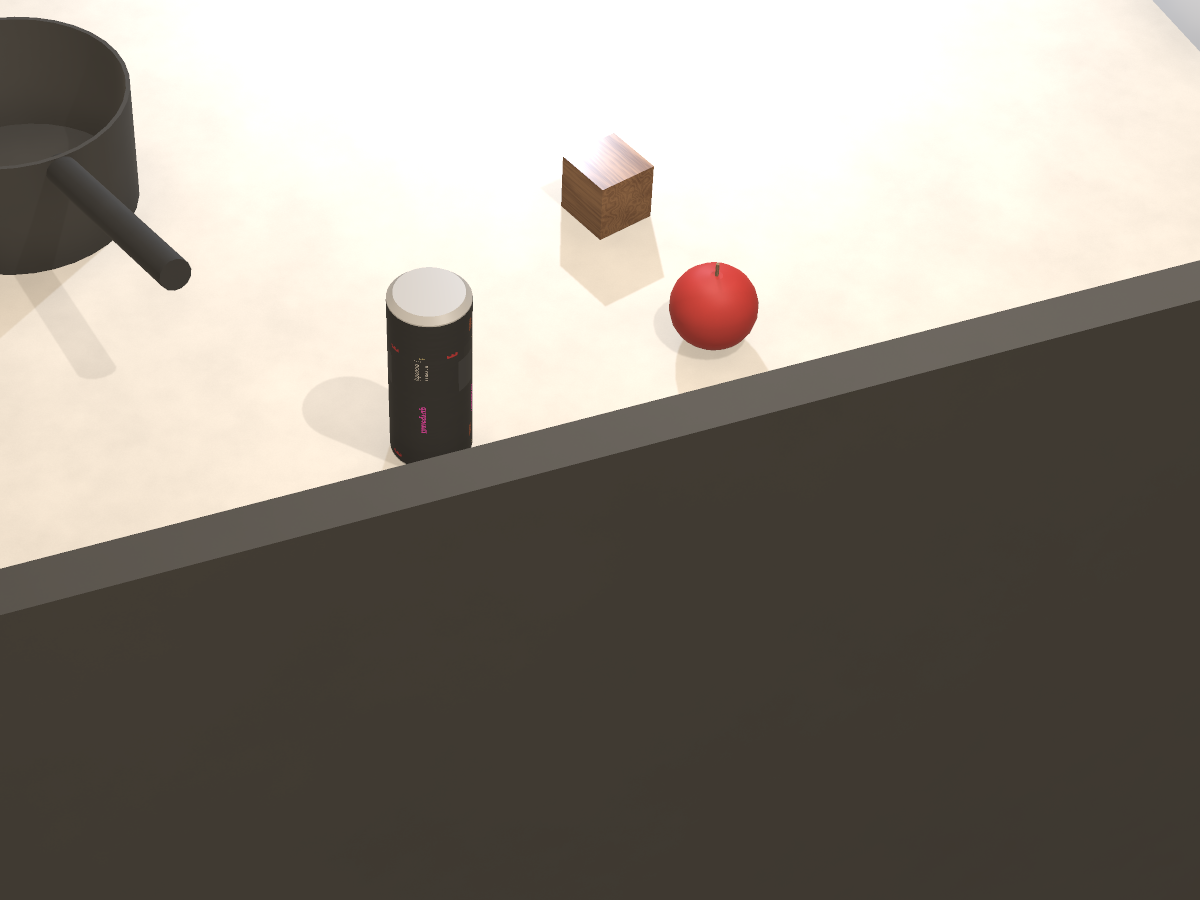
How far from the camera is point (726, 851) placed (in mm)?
1089

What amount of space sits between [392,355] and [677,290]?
0.738ft

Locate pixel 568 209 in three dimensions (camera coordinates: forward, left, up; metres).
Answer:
(1.777, 0.023, 0.172)

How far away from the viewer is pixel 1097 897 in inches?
49.52

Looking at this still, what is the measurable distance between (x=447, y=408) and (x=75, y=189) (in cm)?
29.5

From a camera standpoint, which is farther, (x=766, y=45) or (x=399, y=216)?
(x=766, y=45)

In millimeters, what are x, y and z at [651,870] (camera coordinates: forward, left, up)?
(1076, -22, -182)

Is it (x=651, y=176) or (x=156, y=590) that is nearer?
(x=156, y=590)

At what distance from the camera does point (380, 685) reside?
91.5 cm

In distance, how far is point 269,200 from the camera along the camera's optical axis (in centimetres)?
177.6

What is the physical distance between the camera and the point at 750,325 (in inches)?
65.45

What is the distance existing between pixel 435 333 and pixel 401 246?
0.256 metres

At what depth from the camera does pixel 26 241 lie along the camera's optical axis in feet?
5.544

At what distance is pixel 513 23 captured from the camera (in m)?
1.935

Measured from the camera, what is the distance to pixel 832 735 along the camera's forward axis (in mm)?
1057

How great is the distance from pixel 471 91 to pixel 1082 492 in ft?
3.153
